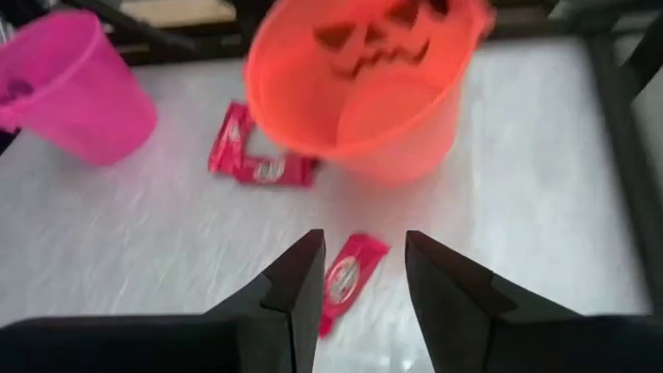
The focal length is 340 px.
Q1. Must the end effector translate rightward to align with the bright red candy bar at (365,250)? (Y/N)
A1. Y

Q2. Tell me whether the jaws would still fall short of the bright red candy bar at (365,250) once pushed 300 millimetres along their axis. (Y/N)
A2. N

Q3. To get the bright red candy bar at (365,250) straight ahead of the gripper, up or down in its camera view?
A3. down

